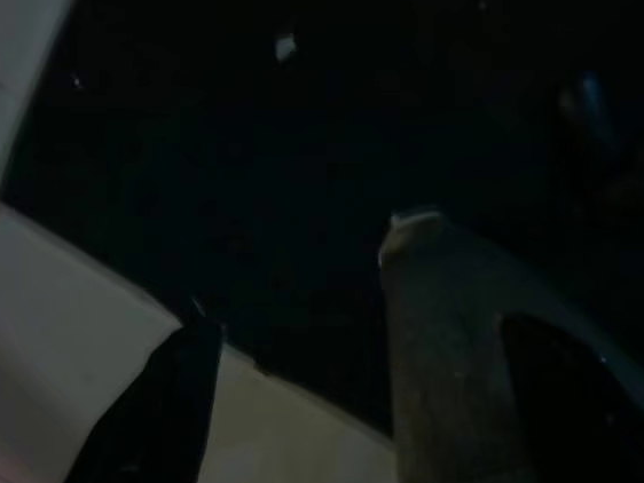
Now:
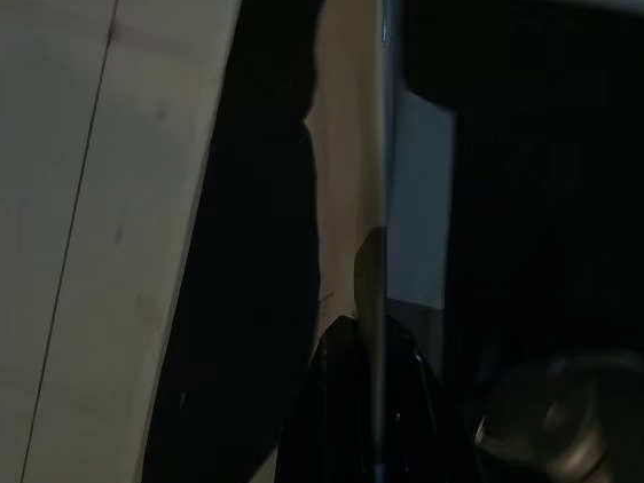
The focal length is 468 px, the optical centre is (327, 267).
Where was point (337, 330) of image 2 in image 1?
on the gripper
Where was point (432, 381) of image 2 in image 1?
on the gripper
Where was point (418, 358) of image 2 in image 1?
on the gripper
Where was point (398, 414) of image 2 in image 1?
on the gripper
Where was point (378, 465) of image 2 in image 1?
on the gripper
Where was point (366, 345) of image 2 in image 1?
on the gripper
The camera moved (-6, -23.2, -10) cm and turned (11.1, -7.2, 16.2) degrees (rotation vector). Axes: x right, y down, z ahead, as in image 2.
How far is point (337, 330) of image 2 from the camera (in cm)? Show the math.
In image 1: it moves with the camera, so can't triangulate
Depth ≈ 9.1 cm
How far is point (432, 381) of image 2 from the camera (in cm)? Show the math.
In image 1: it moves with the camera, so can't triangulate
Depth ≈ 7.8 cm
